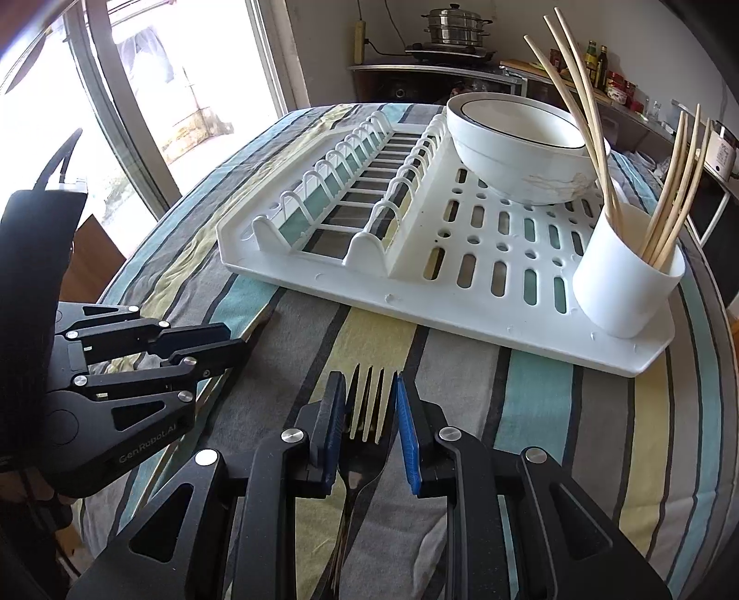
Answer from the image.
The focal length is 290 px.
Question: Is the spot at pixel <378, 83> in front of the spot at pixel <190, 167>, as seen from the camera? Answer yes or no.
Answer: yes

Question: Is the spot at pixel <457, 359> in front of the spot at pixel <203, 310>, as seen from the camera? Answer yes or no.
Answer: yes

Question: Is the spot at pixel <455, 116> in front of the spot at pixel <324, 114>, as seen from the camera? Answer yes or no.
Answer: yes

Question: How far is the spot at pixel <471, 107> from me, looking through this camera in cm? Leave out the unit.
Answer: 20.4

